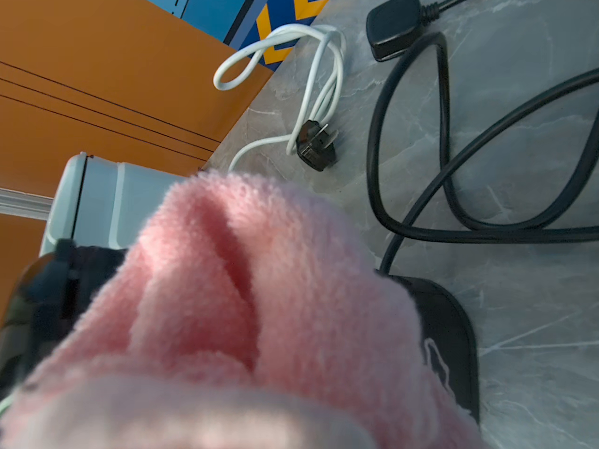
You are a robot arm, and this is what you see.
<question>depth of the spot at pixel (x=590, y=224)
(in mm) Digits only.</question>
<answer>178</answer>
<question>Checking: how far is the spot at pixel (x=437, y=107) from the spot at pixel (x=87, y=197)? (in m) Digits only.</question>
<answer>0.318</answer>
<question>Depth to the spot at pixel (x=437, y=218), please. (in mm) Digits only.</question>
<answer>248</answer>
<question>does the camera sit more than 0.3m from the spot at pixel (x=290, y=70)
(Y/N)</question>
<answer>Y</answer>
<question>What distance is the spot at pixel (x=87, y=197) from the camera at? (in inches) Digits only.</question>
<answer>11.4</answer>
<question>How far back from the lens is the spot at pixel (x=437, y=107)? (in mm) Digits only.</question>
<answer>267</answer>
